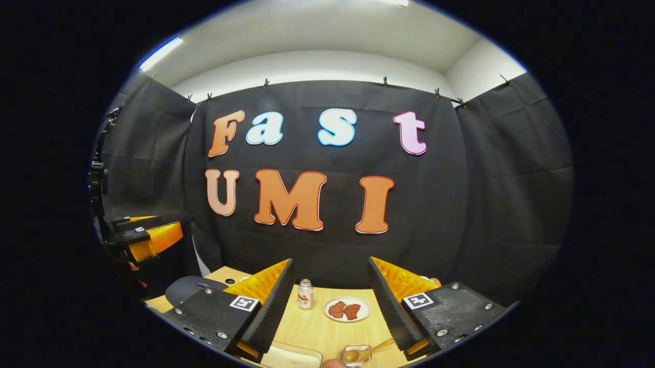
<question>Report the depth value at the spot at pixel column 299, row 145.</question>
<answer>0.748 m</answer>
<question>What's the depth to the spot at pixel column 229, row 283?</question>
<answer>0.567 m</answer>
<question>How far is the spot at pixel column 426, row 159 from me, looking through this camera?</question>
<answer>0.716 m</answer>
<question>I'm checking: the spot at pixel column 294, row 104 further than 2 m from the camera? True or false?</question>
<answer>false</answer>
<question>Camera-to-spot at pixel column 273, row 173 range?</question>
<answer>0.744 m</answer>
